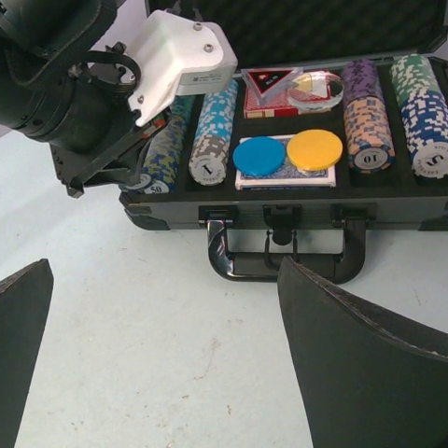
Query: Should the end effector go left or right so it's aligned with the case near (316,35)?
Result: right
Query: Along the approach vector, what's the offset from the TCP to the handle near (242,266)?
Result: 0.123 meters
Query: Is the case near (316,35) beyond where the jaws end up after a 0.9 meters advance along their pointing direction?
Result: no
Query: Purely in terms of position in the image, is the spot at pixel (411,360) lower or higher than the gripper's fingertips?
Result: lower
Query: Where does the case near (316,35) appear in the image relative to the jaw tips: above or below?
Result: above
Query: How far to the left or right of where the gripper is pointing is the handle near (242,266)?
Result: right: 0.071 meters
